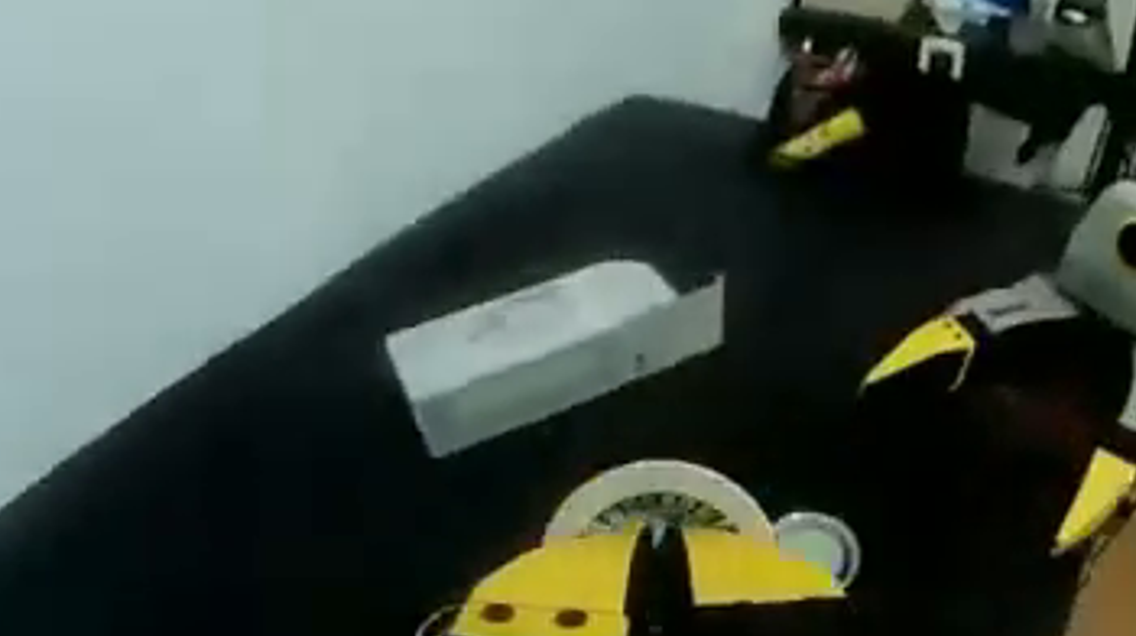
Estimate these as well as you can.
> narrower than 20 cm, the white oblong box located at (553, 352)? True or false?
true
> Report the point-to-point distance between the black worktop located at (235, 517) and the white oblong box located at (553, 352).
26.9 cm
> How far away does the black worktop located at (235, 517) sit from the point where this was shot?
40.0 cm
